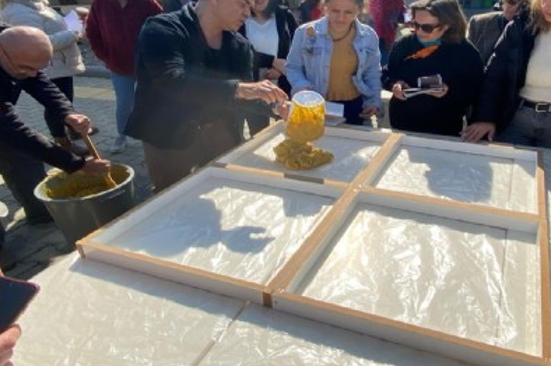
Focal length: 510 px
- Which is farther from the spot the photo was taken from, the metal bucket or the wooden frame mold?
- the metal bucket
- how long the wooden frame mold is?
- ~1.2 metres
